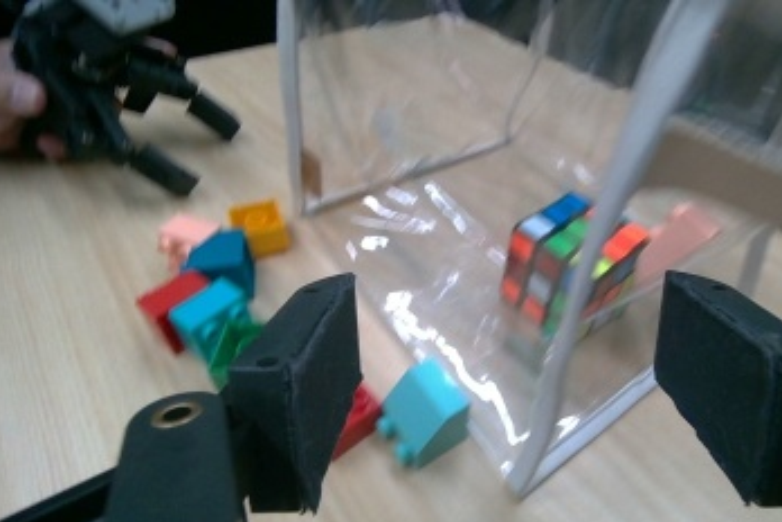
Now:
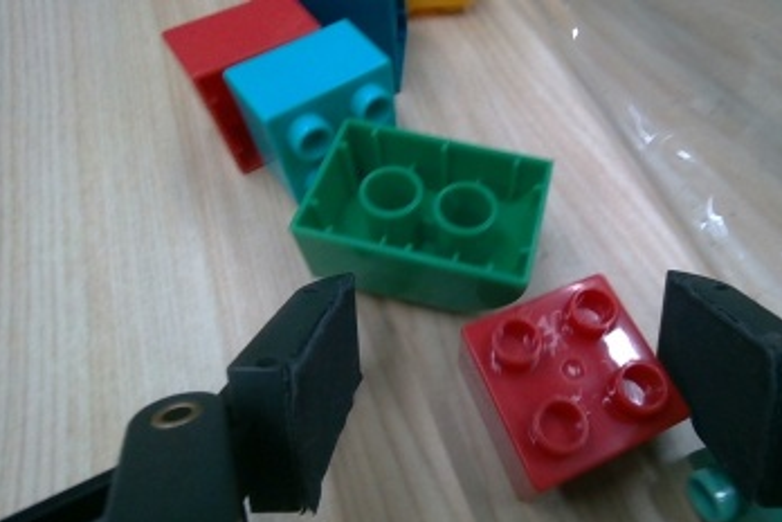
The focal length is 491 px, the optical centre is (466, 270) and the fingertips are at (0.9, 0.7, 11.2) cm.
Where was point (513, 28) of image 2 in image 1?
[312, 255]
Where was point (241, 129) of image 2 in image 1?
[175, 337]
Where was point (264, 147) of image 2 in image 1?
[186, 342]
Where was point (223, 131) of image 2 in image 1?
[168, 340]
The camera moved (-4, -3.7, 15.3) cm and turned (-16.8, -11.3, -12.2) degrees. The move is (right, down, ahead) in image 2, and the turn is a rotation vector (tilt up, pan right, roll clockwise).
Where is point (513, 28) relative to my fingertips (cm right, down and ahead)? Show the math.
Same point in image 1: (312, 255)
Lens distortion: small
Corrected for the turn = (312, 255) rotated by (16.8, 11.3, 12.2) degrees = (430, 86)
Parallax in x = 430 − 513 = -83 px
Pixels from centre = 430 − 466 = -36 px
Depth = (focal length × move right − pixels from centre × move ahead) / parallax = (491 × (-4) − (-36) × 15.3) / (-83) = (-1964 − (-550.8)) / (-83) = -1413.2 / (-83) = 17.0 cm
Right of the camera = (x − centre x) × depth / focal length = (513 − 466) × 17.0 / 491 = 1.6 cm
Down from the camera = (y − centre y) × depth / focal length = (28 − 270) × 17.0 / 491 = -8.4 cm
Offset = (right, down, depth) − fingertips = (1.6, -8.4, 17.0) − (0.9, 0.7, 11.2) = (0.7, -9.1, 5.8) cm
Would closing now pinch that exact spot? no
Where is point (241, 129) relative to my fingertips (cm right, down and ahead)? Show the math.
Same point in image 1: (175, 337)
Lens distortion: small
Corrected for the turn = (175, 337) rotated by (16.8, 11.3, 12.2) degrees = (297, 144)
Parallax in x = 297 − 241 = 56 px
Pixels from centre = 297 − 466 = -169 px
Depth = (focal length × move right − pixels from centre × move ahead) / parallax = (491 × (-4) − (-169) × 15.3) / 56 = (-1964 − (-2585.7)) / 56 = 621.7 / 56 = 11.1 cm
Right of the camera = (x − centre x) × depth / focal length = (241 − 466) × 11.1 / 491 = -5.1 cm
Down from the camera = (y − centre y) × depth / focal length = (129 − 270) × 11.1 / 491 = -3.2 cm
Offset = (right, down, depth) − fingertips = (-5.1, -3.2, 11.1) − (0.9, 0.7, 11.2) = (-6.0, -3.9, -0.1) cm
Would closing now pinch that exact spot? no
